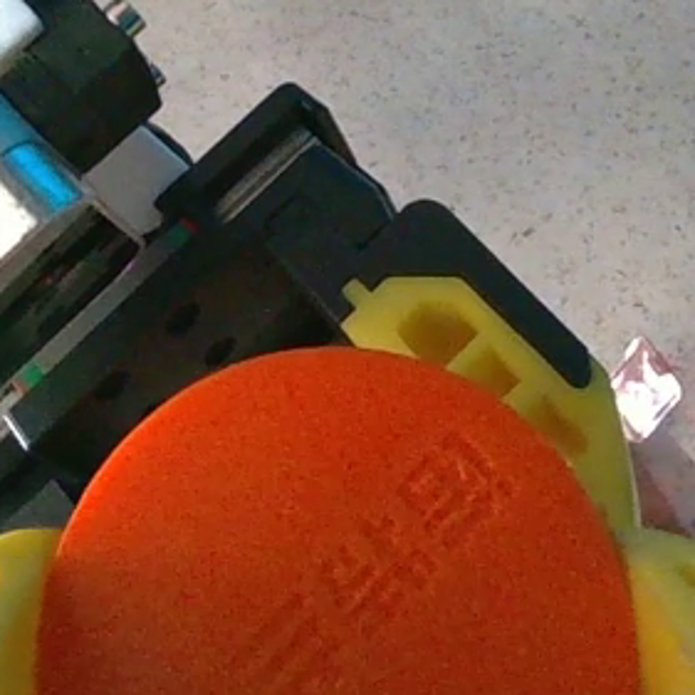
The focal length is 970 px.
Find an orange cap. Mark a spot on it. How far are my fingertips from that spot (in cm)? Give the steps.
Where the fingertips would meet: at (337, 582), depth ≈ 9.3 cm
Orange cap: at (337, 584), depth ≈ 7.6 cm
Ahead = object depth - fingertip depth = 7.6 - 9.3 = -1.7 cm
Right of the fingertips ≈ 0.0 cm
Down from the fingertips ≈ -0.6 cm
Distance = √(ahead² + right² + down²) = √((-1.7)² + 0.0² + (-0.6)²) = 1.8 cm
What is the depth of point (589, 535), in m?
0.078
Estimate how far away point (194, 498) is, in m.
0.079
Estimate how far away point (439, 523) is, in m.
0.078
